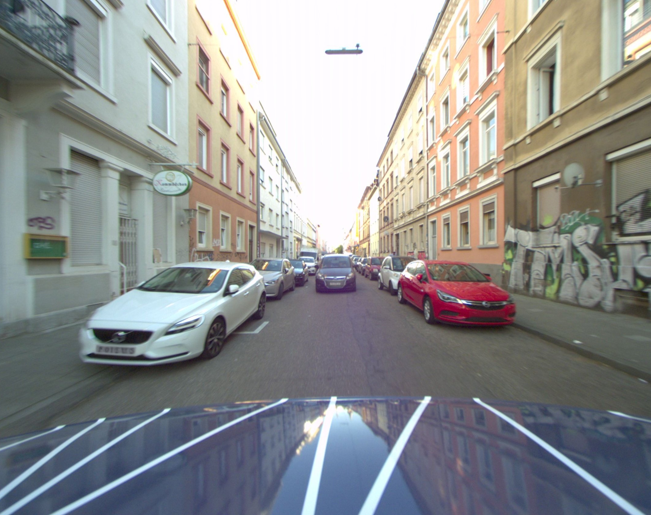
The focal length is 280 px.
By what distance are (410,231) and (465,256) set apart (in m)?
10.5

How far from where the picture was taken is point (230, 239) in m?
14.8

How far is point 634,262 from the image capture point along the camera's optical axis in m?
5.61

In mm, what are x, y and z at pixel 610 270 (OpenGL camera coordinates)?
(6502, -304, -6118)

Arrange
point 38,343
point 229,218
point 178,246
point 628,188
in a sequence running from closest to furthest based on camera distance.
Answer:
point 38,343 < point 628,188 < point 178,246 < point 229,218

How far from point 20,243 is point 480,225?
14.0 meters

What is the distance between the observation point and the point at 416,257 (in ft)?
70.6

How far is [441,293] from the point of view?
6005mm

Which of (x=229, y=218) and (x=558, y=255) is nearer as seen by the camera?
(x=558, y=255)

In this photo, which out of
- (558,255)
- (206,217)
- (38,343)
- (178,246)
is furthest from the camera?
(206,217)

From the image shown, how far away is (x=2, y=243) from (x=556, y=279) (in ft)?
40.7

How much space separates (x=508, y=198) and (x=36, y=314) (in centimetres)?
1308

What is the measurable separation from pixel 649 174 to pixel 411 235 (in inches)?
711

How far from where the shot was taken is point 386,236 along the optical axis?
34794 mm

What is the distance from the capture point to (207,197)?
40.0 ft

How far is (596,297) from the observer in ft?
21.1

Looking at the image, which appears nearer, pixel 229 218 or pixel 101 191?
pixel 101 191

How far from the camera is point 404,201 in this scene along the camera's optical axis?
84.4 feet

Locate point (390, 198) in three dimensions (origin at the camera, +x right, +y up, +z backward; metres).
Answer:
(7.60, 6.90, -32.37)

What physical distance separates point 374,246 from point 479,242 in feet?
111

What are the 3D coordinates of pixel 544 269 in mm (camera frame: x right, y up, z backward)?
(6580, -371, -8142)

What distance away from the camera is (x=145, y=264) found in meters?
8.39

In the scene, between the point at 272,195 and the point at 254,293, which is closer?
the point at 254,293
